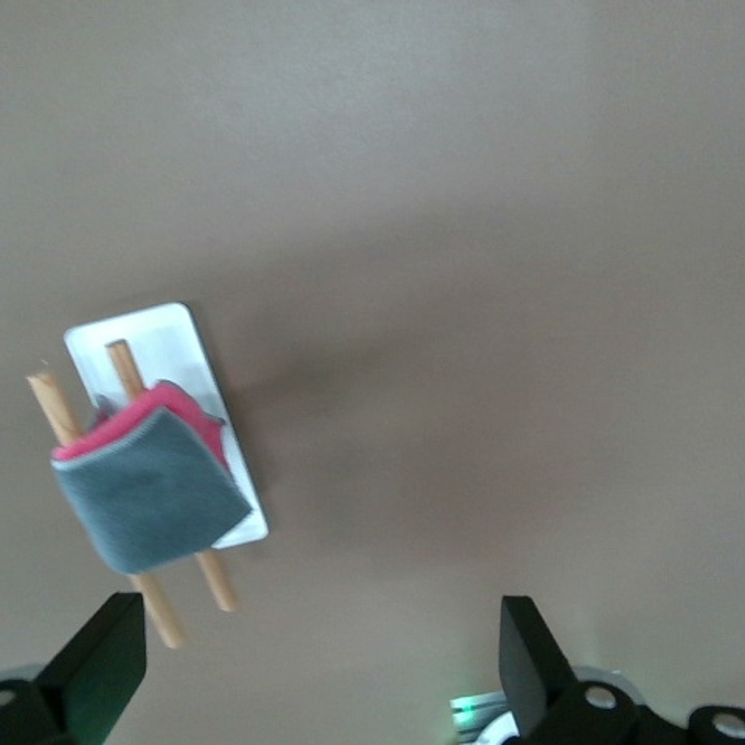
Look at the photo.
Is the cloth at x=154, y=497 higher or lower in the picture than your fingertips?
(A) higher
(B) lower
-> A
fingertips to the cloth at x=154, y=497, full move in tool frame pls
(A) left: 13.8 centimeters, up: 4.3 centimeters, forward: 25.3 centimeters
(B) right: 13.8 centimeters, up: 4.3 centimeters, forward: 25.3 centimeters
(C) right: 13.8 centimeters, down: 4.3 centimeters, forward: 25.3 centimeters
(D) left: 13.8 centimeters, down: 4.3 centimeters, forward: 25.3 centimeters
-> D
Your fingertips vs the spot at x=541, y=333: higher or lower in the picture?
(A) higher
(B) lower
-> B
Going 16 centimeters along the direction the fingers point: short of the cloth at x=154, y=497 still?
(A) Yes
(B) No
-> A
